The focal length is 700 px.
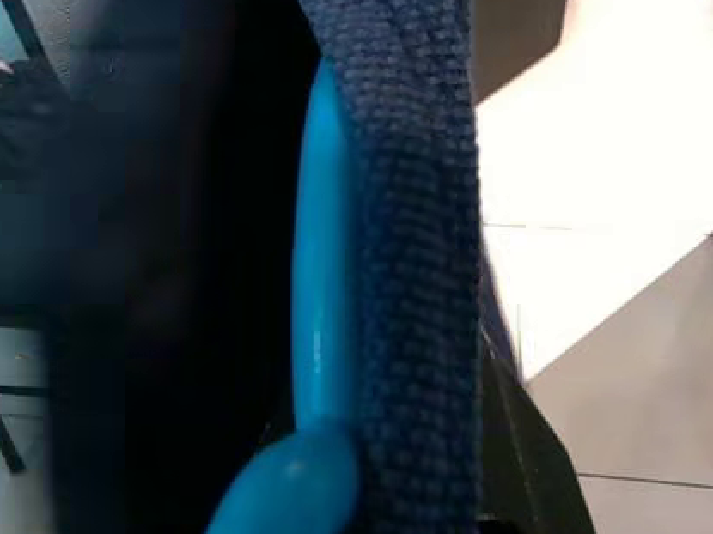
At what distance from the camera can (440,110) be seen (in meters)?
0.064

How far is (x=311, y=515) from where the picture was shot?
67 mm

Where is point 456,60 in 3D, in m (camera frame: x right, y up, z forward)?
(0.010, 0.020, 0.066)

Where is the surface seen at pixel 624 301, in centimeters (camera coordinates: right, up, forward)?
(43.2, -5.5, 111.1)

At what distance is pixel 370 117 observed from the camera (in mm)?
64

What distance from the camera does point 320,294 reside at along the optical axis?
0.215 feet

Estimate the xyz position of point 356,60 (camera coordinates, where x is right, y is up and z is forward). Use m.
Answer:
(0.000, 0.020, 0.066)

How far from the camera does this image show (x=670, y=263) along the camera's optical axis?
3.763 feet

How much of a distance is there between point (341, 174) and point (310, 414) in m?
0.024

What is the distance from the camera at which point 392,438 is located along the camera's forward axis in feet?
0.219

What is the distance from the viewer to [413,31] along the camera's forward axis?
0.065 m

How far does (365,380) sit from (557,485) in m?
0.023

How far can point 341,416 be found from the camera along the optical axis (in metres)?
0.068

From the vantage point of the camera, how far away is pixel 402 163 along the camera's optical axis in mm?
63
